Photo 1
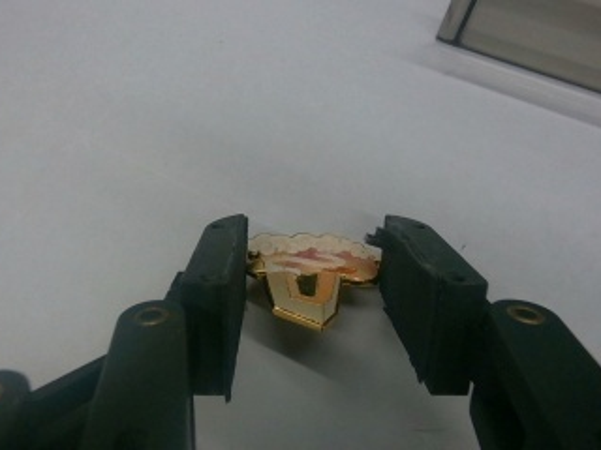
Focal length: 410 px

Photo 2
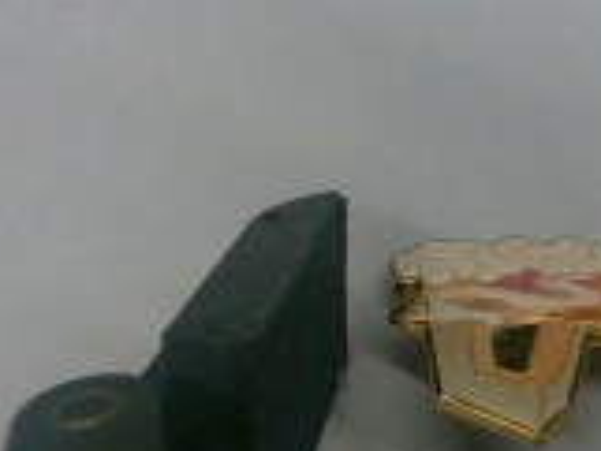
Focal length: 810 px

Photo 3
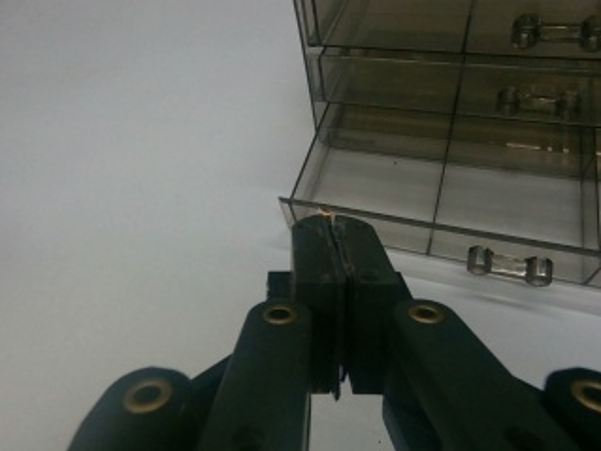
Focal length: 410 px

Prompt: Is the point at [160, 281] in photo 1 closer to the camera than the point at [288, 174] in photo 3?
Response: yes

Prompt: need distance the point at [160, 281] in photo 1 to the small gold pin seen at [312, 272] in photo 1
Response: 48 millimeters

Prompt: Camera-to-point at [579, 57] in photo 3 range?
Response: 173 millimeters

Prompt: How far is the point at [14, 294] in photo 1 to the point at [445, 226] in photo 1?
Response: 125 millimeters

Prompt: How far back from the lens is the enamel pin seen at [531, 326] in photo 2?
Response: 96 millimeters

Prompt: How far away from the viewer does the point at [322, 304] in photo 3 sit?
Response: 79 millimeters

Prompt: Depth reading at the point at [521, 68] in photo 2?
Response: 120 millimeters

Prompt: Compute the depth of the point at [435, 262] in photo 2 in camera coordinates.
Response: 105 millimeters

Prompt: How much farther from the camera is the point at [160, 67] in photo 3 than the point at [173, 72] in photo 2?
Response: 231 millimeters

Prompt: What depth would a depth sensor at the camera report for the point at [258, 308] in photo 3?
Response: 74 millimeters

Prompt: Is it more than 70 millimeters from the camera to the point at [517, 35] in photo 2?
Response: yes

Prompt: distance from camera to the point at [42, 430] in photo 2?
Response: 67 millimeters

